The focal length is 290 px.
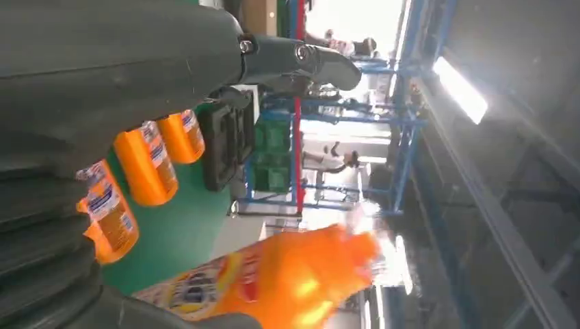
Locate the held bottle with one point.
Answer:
(273, 281)

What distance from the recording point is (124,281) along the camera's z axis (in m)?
0.491

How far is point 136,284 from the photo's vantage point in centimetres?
52.5
